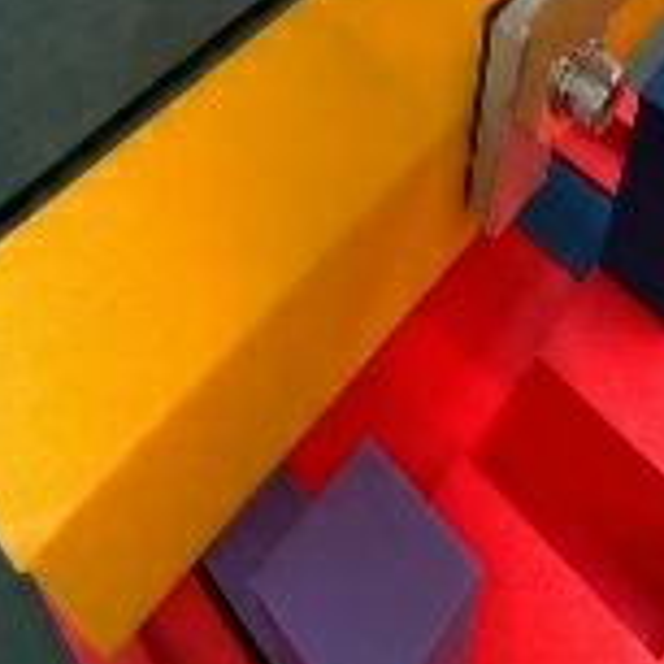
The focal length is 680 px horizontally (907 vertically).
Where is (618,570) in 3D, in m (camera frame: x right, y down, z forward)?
(0.092, 0.058, 0.217)

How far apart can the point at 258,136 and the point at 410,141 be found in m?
0.026

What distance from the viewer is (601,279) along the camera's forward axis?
0.695 feet

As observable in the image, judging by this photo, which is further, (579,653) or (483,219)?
(579,653)

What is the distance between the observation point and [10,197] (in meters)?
0.319

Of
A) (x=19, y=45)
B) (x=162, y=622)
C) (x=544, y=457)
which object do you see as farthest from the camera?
(x=19, y=45)

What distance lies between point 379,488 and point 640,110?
0.106 m

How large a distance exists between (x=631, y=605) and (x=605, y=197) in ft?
0.347

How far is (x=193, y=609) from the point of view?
0.624 ft

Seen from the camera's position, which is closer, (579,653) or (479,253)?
(579,653)

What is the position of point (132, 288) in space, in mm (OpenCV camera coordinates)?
(-29, -5, 102)

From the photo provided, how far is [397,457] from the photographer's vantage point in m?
0.203

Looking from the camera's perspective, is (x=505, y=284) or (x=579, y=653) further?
(x=505, y=284)

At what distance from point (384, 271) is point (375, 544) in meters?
0.038

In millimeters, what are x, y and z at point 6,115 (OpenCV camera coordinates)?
(-148, -75, 315)

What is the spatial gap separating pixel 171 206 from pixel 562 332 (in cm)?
13.7

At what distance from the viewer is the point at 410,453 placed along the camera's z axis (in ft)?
0.669

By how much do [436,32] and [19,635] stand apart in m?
0.203

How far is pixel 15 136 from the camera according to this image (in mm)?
318

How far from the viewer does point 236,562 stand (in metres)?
0.194

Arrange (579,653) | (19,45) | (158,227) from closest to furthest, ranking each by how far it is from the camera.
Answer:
(158,227) → (579,653) → (19,45)

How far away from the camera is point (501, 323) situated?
0.220 metres

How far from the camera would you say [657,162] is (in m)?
0.176
